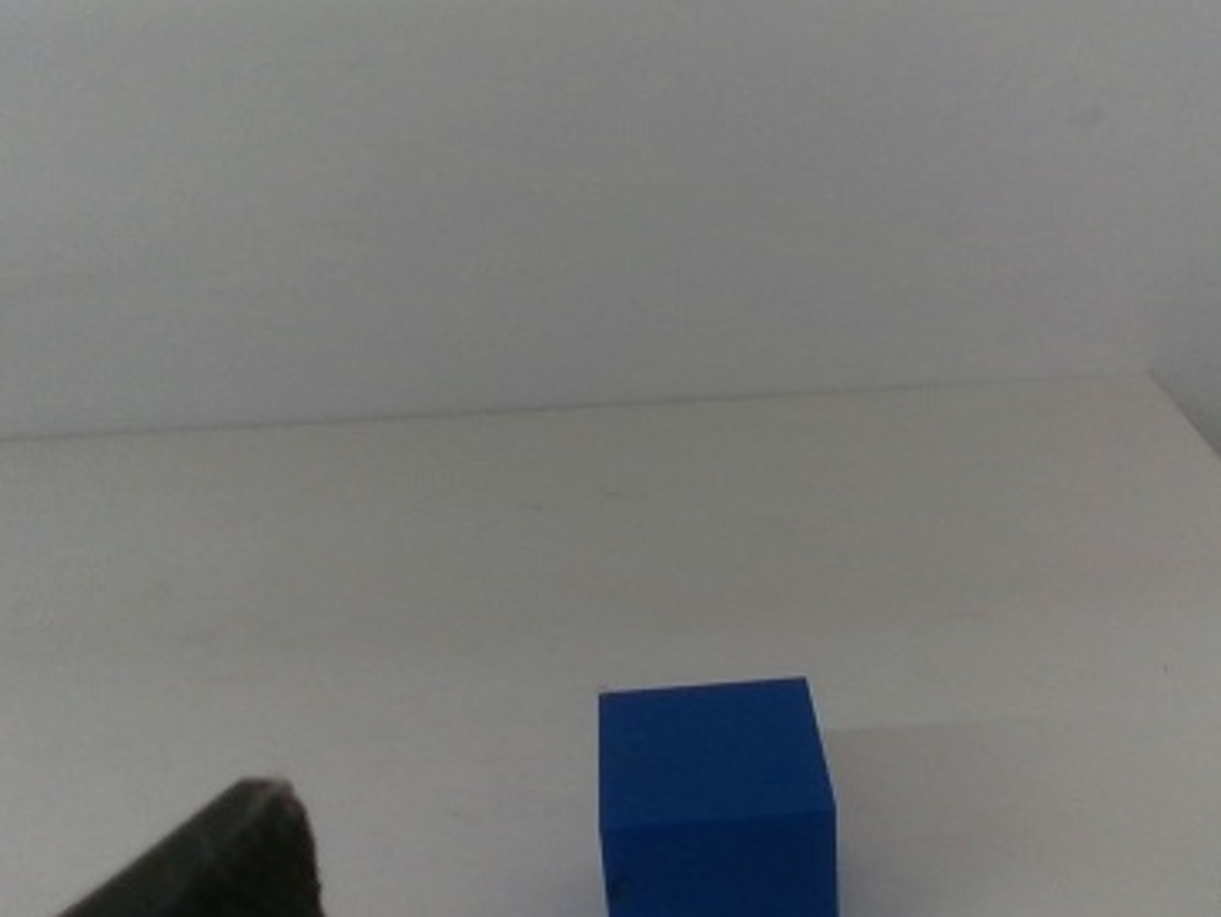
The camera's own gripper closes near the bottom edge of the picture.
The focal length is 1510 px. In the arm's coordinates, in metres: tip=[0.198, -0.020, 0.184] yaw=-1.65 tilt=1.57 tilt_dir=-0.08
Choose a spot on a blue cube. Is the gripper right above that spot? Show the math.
Blue cube: at (717, 835)
Where the gripper would land: below the image
Offset right in the image ≈ -0.010 m
Offset up in the image ≈ 0.169 m
Image right, in the arm's axes = (cos(yaw), sin(yaw)) = (cos(-1.65), sin(-1.65)) = (-0.079, -0.997)
Image up, in the arm's axes = (-sin(yaw), cos(yaw)) = (0.997, -0.079)
Move = offset right × image right + offset up × image up = -0.010 × (-0.079, -0.997) + 0.169 × (0.997, -0.079) = (0.169, -0.003) m
Goal = tip + move = (0.198, -0.020) + (0.169, -0.003) = (0.367, -0.023) m
Distance to move = √(0.169² + (-0.003)²) = 0.169 m
Lined up (within 0.02 m)? 0.169 ≥ 0.02, so no
